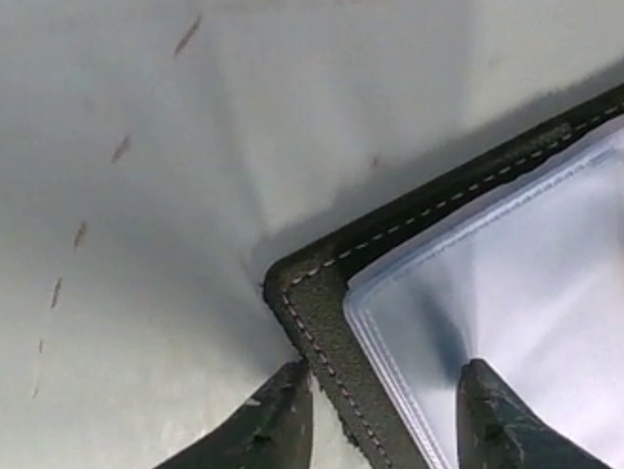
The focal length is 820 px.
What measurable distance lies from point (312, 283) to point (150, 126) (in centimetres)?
3.8

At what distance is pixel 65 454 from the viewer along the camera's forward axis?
0.150 meters

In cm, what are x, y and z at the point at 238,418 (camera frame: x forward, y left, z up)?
(11.4, 1.0, -2.6)

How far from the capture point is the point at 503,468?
0.092 m

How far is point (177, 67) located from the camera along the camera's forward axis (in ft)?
0.393

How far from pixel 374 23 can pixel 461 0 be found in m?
0.014

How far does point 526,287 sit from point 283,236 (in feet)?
0.150

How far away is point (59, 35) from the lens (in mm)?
115

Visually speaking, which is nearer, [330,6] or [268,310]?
[330,6]

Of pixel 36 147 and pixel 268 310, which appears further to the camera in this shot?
pixel 268 310

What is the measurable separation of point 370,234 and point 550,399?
56 millimetres

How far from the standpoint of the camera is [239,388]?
0.495 ft

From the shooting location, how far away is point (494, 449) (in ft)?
0.324

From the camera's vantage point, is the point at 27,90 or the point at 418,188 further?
the point at 418,188

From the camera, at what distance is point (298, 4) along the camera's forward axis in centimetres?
11.9

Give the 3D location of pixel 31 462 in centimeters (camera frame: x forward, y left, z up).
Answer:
(14.9, 5.0, -4.1)

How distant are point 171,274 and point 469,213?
51 mm

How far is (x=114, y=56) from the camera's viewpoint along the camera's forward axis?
117 mm

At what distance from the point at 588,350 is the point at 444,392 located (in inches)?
1.20

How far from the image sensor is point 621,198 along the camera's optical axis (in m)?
0.143

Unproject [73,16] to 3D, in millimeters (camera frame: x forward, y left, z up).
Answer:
(114, 31, 29)
